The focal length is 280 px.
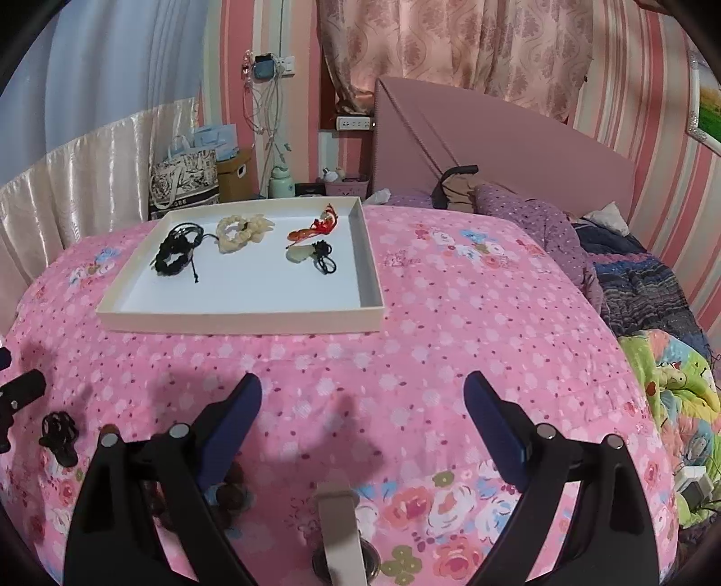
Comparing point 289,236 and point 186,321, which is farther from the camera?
point 289,236

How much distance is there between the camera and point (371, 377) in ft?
0.758

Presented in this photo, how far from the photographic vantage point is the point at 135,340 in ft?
0.761

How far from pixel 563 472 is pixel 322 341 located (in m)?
0.230

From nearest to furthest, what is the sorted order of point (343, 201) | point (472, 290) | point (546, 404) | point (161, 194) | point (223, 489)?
point (223, 489)
point (546, 404)
point (472, 290)
point (343, 201)
point (161, 194)

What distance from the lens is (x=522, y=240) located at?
42.9 cm

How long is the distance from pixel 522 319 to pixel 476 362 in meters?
0.092

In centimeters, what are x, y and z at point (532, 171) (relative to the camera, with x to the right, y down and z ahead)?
(88.6, -64.0, 113.3)

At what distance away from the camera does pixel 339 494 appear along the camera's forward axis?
0.424ft

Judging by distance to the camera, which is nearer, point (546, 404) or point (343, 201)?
point (546, 404)

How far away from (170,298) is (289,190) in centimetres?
99.9

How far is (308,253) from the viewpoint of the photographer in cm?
34.4

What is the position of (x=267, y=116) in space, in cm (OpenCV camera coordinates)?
(-40.8, -77.9, 97.9)

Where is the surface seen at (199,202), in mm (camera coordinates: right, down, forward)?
(-542, -313, 781)

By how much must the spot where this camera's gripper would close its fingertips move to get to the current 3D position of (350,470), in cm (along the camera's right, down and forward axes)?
(-0.8, 8.9, 4.2)

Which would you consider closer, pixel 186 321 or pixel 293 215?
pixel 186 321

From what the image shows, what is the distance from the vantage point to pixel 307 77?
2.901ft

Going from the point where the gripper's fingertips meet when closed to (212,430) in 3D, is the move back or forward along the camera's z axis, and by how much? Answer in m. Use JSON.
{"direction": "back", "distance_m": 0.059}

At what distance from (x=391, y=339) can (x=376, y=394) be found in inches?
2.38

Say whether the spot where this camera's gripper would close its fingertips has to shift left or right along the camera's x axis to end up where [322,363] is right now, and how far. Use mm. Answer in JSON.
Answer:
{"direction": "left", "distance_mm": 35}

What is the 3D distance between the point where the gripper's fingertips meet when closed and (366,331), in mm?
137

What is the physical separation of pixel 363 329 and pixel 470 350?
106 millimetres

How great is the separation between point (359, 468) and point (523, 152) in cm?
147.5

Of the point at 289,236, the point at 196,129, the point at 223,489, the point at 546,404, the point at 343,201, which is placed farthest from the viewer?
the point at 196,129

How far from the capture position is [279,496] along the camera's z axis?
5.97 inches

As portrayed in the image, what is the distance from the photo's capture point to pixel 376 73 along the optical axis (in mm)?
897

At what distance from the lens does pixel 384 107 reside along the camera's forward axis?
0.933m
